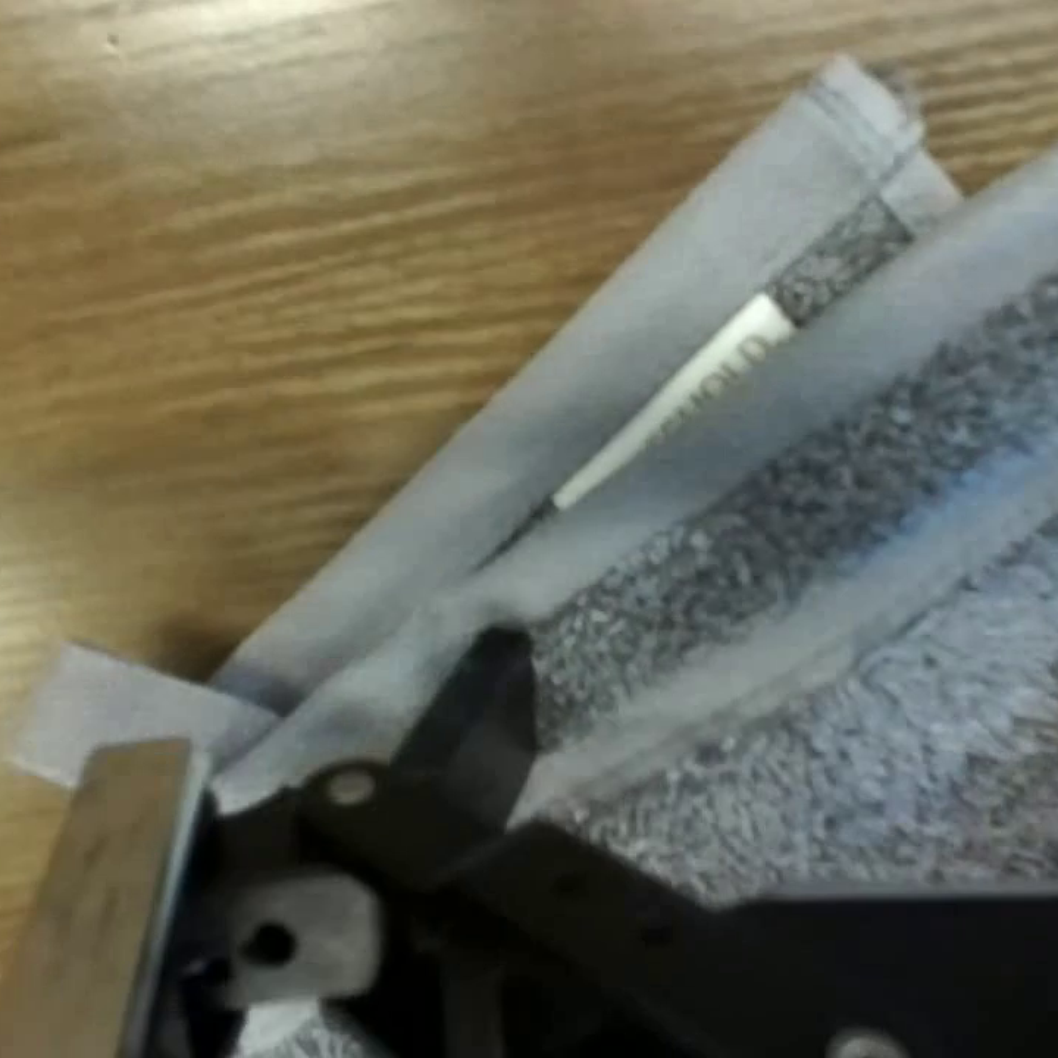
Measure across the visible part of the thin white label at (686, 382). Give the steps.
Physical span ≈ 3.5 cm
Endpoints: (585, 463), (782, 307)
Span in pixels = sqrt((782 - 585)^2 + (463 - 307)^2) = 251 px
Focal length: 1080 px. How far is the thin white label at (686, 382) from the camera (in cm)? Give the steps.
Depth = focal length * physical span / span in pixels = 1080 * 3.5 / 251 = 15.1 cm
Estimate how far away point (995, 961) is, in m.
0.087
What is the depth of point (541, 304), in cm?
15.8
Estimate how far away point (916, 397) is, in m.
0.149
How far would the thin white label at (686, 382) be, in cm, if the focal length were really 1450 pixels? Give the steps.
Depth = focal length * physical span / span in pixels = 1450 * 3.5 / 251 = 20.2 cm
